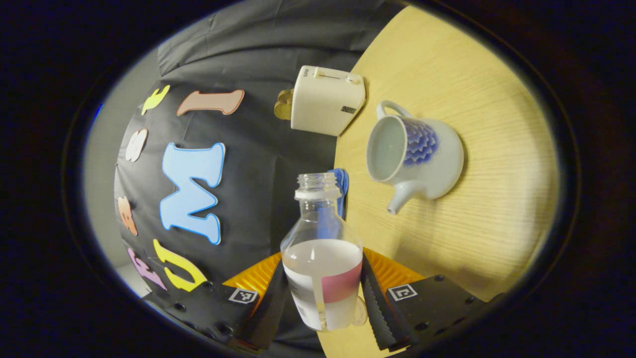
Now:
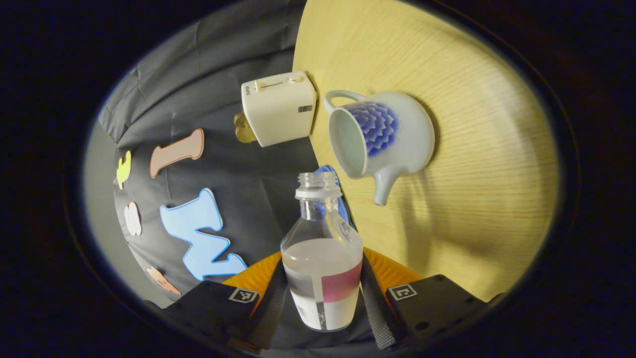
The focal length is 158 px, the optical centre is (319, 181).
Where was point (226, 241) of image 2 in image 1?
[214, 200]
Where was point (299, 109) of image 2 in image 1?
[342, 108]
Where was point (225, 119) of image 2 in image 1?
[269, 91]
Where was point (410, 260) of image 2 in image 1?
hidden
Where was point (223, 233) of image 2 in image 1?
[215, 191]
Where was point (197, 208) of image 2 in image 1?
[203, 157]
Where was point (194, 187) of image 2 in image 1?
[211, 138]
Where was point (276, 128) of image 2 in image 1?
[314, 116]
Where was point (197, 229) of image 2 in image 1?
[191, 177]
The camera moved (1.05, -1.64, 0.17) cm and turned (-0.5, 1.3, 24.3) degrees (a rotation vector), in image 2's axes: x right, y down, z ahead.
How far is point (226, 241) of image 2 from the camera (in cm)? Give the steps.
Same point in image 1: (214, 200)
Lens distortion: too large to triangulate
Depth by eye ≈ 42.6 cm
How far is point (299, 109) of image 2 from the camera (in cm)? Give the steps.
Same point in image 1: (342, 108)
Lens distortion: too large to triangulate
Depth by eye ≈ 30.3 cm
